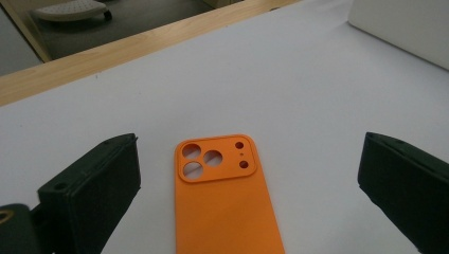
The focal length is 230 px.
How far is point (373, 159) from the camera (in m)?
0.074
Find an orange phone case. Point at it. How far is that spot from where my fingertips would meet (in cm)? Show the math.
Where the fingertips would meet: at (245, 140), depth ≈ 11.2 cm
Orange phone case: at (227, 224), depth ≈ 16.7 cm
Ahead = object depth - fingertip depth = 16.7 - 11.2 = 5.5 cm
Right of the fingertips ≈ -0.8 cm
Down from the fingertips ≈ 6.5 cm
Distance = sqrt(ahead^2 + right^2 + down^2) = sqrt(5.5^2 + (-0.8)^2 + 6.5^2) = 8.6 cm
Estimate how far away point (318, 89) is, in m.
0.277
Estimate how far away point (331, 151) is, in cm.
22.2
